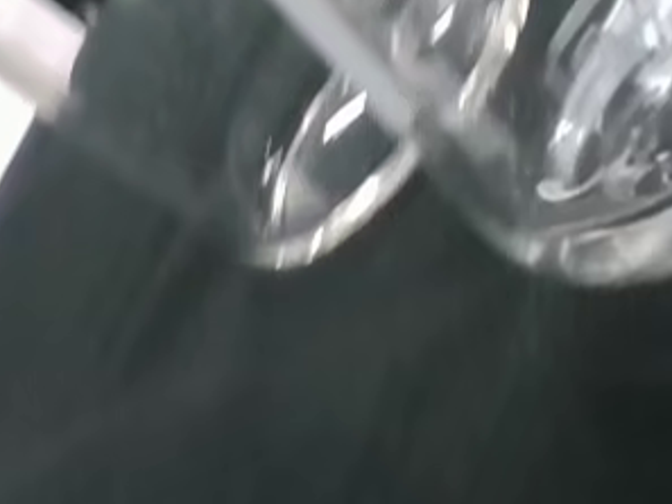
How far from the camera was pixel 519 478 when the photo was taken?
12.7 cm

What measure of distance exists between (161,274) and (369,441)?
119 mm

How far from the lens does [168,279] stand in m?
0.261

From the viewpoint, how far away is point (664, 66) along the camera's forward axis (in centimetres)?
14.9

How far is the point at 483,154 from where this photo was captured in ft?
0.571

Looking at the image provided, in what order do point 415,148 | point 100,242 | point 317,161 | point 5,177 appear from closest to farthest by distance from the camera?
1. point 415,148
2. point 317,161
3. point 100,242
4. point 5,177

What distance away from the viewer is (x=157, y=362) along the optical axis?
23.8 centimetres

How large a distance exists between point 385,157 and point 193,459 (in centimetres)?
5.2

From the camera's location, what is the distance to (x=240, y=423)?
0.190 meters

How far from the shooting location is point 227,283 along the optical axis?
0.231 meters

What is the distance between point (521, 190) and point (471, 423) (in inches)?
1.28

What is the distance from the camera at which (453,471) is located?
0.137 meters

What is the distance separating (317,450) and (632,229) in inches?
1.97

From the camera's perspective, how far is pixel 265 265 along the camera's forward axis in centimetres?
21.9

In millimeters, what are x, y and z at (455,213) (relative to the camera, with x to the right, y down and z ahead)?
(15, -5, 172)

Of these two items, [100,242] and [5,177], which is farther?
[5,177]

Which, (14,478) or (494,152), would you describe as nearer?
(494,152)

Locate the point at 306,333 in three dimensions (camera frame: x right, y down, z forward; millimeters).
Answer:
(-4, 11, 190)

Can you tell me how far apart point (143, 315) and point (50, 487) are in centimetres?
3.7

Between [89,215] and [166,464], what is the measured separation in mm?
160

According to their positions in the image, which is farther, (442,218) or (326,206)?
(326,206)

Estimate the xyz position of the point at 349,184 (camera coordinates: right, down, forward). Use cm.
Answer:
(0.2, -1.0, 20.6)

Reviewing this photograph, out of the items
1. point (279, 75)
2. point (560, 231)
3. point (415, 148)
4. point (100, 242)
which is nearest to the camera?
point (560, 231)
